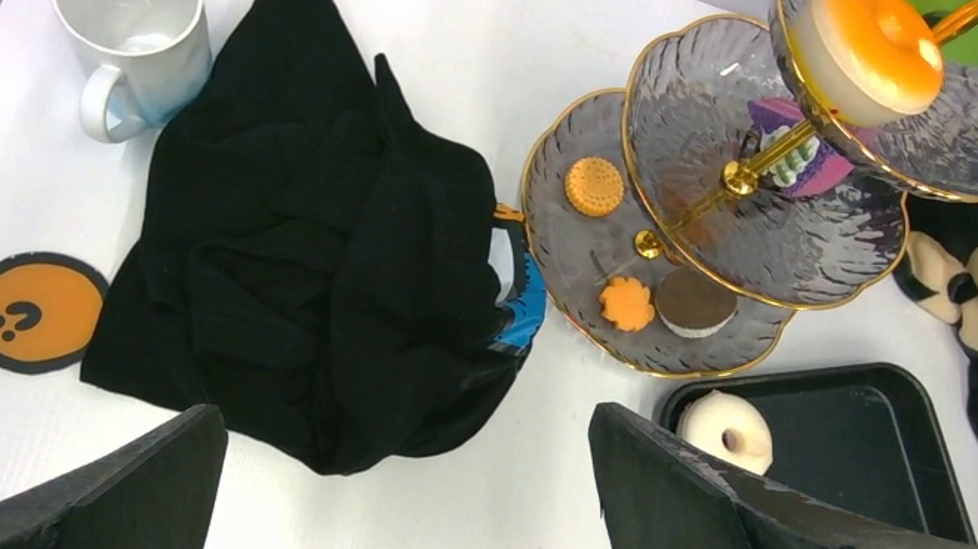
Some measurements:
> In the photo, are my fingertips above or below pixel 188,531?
Above
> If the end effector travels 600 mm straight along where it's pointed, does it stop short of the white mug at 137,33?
No
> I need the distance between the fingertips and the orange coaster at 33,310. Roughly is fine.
About 363 mm
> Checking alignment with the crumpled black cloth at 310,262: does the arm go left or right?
Left
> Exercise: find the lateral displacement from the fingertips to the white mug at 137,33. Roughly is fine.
185 mm left
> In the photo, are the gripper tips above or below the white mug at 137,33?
Below
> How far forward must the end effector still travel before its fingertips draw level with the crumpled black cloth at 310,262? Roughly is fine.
About 210 mm
